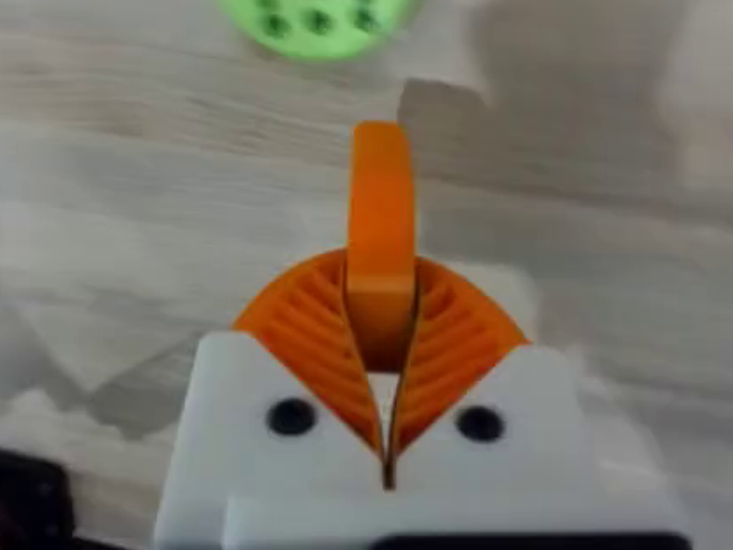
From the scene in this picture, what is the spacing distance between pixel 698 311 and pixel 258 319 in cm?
23.7

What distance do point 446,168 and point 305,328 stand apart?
15.8cm

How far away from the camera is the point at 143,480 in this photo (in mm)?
440

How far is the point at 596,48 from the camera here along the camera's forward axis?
269 mm

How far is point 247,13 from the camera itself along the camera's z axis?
0.909 ft

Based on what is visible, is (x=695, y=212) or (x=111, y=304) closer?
(x=695, y=212)

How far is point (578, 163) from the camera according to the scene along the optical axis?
0.957 ft

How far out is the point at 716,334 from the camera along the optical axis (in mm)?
315

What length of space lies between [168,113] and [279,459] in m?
0.233

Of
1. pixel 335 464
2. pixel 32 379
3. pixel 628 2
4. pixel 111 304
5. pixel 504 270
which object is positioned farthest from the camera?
pixel 32 379

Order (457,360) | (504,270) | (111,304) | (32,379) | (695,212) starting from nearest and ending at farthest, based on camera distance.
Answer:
(457,360), (695,212), (504,270), (111,304), (32,379)

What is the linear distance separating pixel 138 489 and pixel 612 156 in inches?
14.46

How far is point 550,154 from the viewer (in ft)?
0.959

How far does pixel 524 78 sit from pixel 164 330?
0.801ft

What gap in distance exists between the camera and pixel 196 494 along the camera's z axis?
127 millimetres

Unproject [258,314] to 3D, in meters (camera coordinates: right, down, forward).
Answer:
(-0.029, 0.010, 0.172)

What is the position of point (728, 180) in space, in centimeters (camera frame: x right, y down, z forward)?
(16.1, -4.2, 28.3)

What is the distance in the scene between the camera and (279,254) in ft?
1.126

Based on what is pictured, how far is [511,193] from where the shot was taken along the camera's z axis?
0.304 m

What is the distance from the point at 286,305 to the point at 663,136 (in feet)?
0.647

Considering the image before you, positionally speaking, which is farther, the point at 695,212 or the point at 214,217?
the point at 214,217

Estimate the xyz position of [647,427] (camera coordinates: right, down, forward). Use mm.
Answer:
(150, 82, 346)

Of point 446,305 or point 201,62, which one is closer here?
point 446,305
